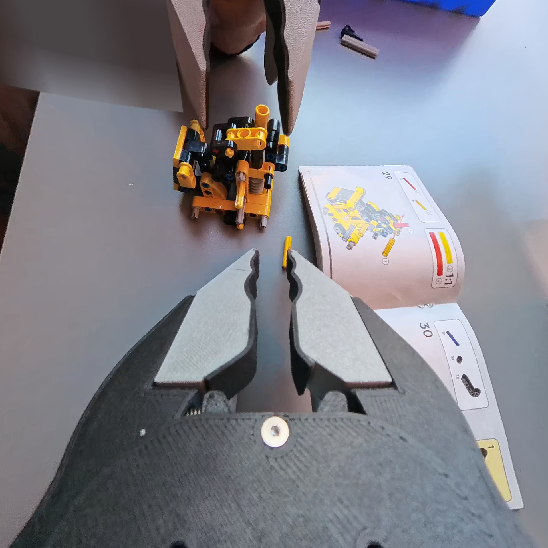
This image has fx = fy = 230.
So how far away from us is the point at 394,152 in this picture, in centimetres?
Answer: It's about 20.2 cm away.
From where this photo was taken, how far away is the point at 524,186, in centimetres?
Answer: Roughly 20.6 cm from the viewpoint.
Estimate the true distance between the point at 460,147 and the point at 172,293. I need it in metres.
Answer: Close to 0.277 m.
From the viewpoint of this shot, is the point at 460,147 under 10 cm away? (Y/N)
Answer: N
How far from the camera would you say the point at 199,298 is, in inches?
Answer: Maybe 3.7 in.
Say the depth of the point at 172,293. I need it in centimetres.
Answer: 14.8 cm from the camera.
